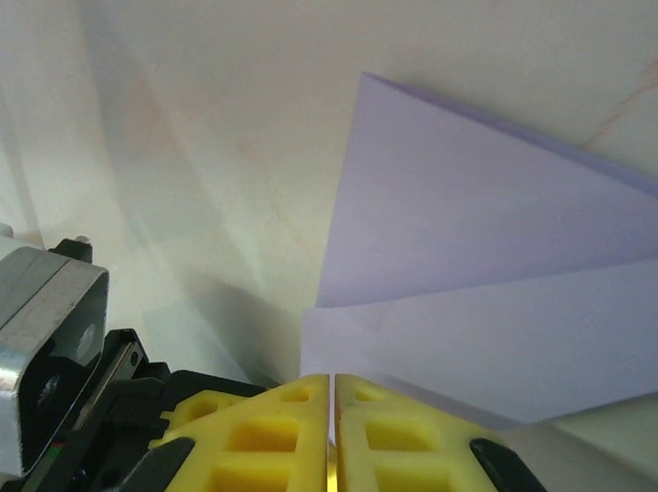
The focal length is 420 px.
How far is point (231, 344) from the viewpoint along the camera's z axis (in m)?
0.199

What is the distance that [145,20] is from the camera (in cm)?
18.1

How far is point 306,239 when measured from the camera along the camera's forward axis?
0.441 feet

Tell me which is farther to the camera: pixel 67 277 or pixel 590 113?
pixel 67 277

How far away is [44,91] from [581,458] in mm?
448

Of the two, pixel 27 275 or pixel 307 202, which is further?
pixel 307 202

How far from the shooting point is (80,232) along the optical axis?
0.390 m

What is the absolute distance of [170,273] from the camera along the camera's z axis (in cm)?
23.7

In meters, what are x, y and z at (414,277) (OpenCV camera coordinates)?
(0.022, 0.008, 0.106)

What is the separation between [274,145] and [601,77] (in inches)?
3.64

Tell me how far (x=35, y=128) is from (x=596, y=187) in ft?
1.725

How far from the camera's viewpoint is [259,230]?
6.07 inches

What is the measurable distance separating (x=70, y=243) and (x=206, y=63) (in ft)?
0.265

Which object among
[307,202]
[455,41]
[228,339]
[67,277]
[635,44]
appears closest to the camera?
[635,44]

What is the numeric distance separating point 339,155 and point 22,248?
8.8 cm

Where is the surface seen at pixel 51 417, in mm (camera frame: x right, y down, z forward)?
(-72, 45, 106)

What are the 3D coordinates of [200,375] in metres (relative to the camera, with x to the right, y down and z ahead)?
(-0.049, 0.050, 0.158)

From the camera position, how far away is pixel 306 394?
8.1 cm

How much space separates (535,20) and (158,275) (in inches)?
9.28

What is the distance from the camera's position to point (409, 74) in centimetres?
9.2

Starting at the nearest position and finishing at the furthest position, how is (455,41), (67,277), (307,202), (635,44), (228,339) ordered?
(635,44)
(455,41)
(67,277)
(307,202)
(228,339)

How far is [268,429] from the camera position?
7.3 cm

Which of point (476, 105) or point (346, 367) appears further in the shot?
point (346, 367)
